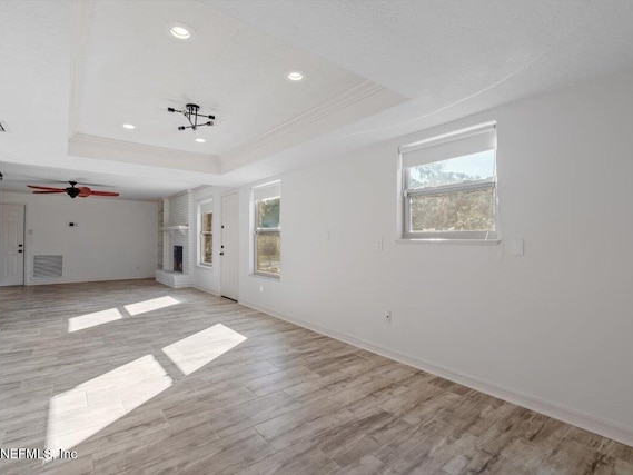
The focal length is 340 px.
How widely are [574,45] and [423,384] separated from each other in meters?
2.56

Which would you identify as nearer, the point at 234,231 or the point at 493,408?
the point at 493,408

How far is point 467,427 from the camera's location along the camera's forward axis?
7.36 ft

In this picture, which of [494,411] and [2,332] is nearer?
[494,411]

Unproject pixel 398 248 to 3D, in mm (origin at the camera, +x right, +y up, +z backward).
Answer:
(829, -112, -3452)

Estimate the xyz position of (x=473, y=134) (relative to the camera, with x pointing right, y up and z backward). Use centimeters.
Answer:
(134, 89, -294)

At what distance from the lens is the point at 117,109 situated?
3402 millimetres

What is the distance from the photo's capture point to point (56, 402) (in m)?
2.50

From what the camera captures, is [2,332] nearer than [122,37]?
No

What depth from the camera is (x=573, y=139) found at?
2.36 metres

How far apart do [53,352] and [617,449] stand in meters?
4.88

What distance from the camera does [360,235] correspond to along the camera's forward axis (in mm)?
3866

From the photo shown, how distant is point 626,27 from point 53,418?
4072mm

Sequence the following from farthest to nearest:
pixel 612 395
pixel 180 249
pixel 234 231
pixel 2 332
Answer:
pixel 180 249, pixel 234 231, pixel 2 332, pixel 612 395

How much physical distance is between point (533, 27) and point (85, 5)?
2.41 m

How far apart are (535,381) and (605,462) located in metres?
0.60

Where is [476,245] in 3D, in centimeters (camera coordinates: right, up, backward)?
(133, -6, -284)

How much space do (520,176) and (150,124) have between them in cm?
373

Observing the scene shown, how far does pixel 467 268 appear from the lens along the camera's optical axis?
290 cm

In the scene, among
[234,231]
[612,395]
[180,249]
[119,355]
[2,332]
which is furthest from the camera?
[180,249]

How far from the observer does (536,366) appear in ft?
8.18

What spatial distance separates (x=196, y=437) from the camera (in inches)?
81.9

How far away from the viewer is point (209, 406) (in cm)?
247
